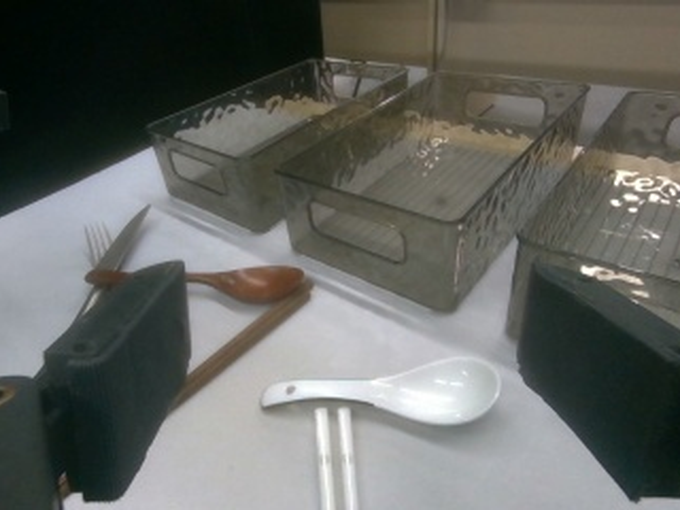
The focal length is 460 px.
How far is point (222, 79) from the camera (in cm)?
106.8
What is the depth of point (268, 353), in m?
0.307
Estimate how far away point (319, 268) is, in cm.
36.9
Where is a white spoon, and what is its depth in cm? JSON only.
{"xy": [443, 394], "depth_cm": 25.3}
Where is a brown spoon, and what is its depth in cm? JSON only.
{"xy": [264, 283], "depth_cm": 33.8}
